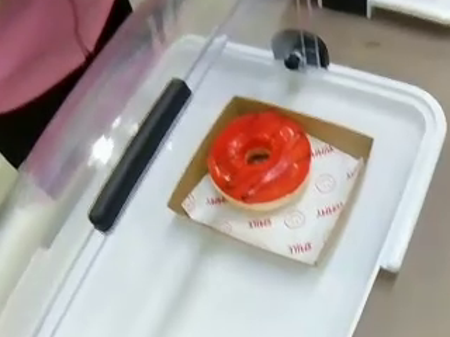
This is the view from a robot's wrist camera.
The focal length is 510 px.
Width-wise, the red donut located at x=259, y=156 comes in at 9.3 centimeters.
